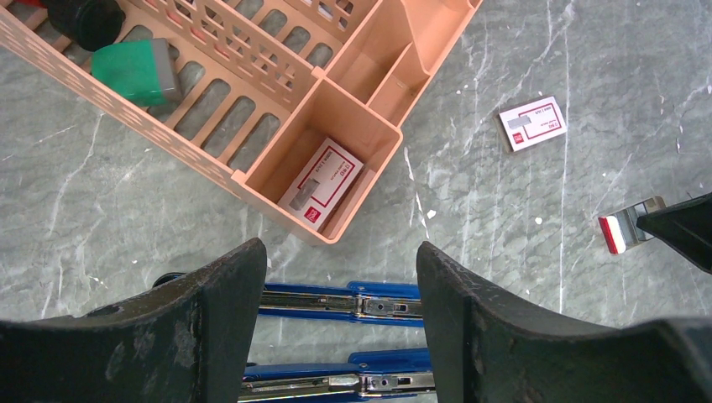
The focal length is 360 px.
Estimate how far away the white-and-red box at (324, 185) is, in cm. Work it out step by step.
Physical span ≈ 3.7 cm
Endpoints: (302, 170), (341, 198)
Span in pixels = √((341 − 302)² + (198 − 170)²) = 48 px
Distance from the camera = focal length × physical span ÷ span in pixels = 360 × 3.7 ÷ 48 = 27.8 cm
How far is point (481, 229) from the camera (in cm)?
33.2
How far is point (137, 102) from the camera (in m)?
0.260
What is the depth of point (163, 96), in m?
0.262
